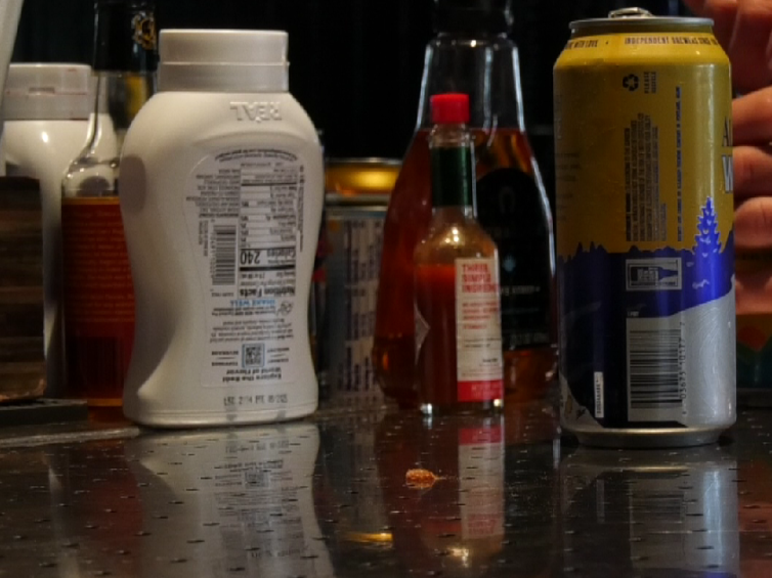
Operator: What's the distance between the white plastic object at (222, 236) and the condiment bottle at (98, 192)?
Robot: 3.0 inches
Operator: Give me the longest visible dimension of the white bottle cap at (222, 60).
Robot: 2.0 inches
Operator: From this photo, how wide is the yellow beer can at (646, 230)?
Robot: 2.3 inches
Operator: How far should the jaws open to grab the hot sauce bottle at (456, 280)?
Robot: 1.3 inches
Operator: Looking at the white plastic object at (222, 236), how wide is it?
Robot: 2.9 inches
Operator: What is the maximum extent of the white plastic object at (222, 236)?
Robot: 6.0 inches
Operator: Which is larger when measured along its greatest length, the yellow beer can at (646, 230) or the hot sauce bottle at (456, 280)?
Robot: the yellow beer can
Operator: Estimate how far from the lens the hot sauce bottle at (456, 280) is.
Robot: 38.1 inches
